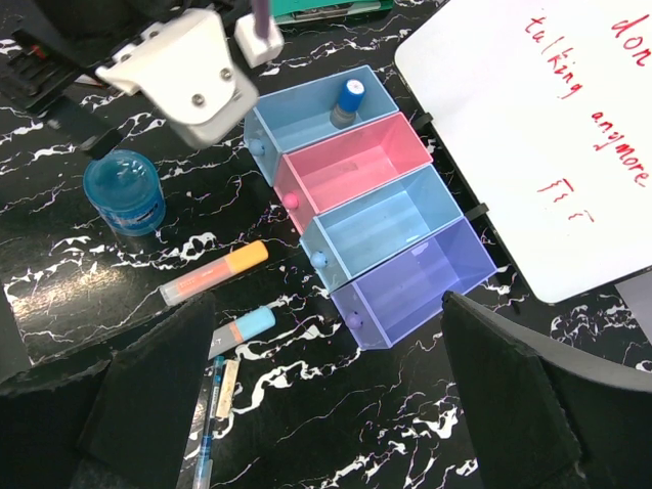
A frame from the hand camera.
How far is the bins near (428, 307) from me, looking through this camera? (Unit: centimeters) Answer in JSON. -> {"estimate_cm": 46.5}
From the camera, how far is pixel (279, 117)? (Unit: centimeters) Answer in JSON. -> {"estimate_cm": 49.4}
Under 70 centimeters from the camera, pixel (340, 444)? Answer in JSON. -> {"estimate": true}
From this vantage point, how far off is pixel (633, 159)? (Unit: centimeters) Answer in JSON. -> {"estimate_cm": 44.3}
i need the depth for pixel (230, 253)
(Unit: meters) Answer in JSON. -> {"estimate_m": 0.439}
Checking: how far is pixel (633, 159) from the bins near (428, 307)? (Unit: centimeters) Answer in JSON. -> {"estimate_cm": 28.3}
